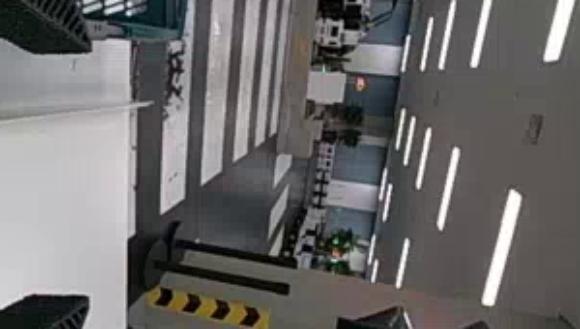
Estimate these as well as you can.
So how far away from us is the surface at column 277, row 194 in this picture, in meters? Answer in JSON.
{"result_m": 7.60}
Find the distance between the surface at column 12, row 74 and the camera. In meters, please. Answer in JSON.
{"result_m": 0.41}
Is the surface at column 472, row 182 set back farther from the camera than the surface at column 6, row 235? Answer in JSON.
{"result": true}
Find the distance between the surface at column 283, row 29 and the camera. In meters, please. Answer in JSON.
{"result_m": 5.96}
